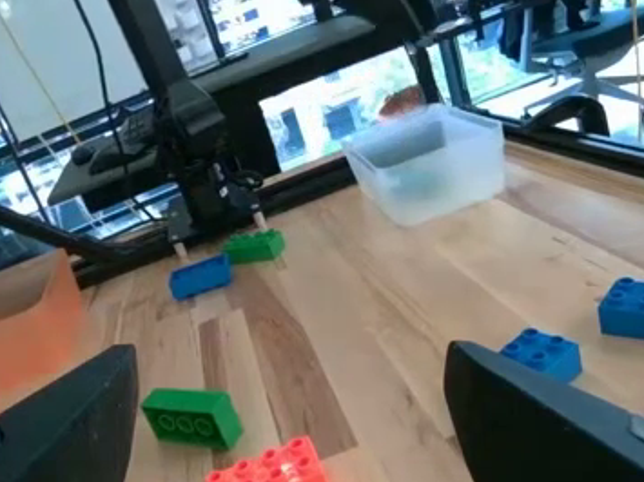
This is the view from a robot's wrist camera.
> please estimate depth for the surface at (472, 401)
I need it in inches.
3.9 inches from the camera.
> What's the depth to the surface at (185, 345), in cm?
Somewhere near 51.2 centimeters.
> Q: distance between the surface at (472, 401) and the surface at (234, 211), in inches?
I get 26.4 inches.
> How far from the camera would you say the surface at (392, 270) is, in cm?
It's about 53.2 centimeters away.
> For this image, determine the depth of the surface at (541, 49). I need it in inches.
It's 130.6 inches away.
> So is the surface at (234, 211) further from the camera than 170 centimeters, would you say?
nope
